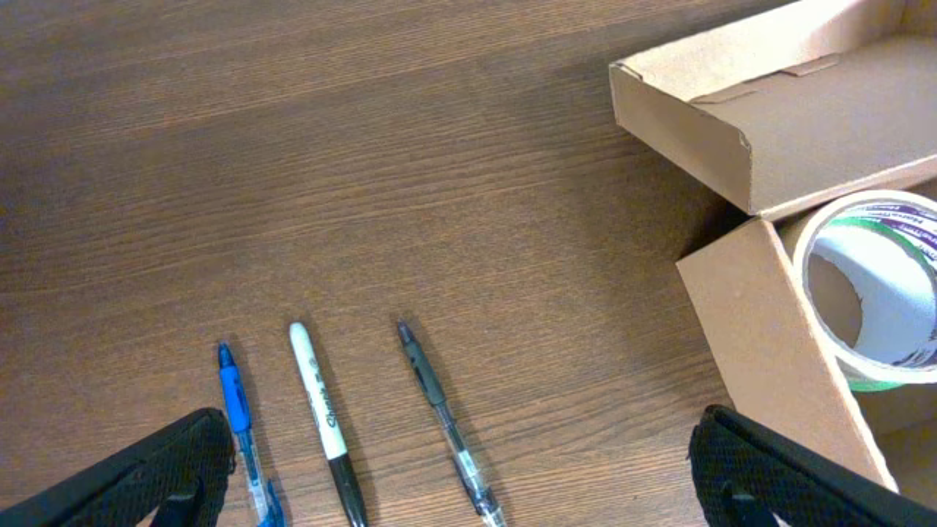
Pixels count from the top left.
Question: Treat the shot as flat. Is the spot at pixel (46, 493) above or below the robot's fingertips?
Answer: below

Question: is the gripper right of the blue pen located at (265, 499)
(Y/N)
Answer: Y

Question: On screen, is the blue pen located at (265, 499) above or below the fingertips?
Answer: below

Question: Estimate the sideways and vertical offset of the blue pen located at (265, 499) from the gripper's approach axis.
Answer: left 0.123 metres and down 0.181 metres

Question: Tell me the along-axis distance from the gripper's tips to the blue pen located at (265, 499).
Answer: ~0.122 metres

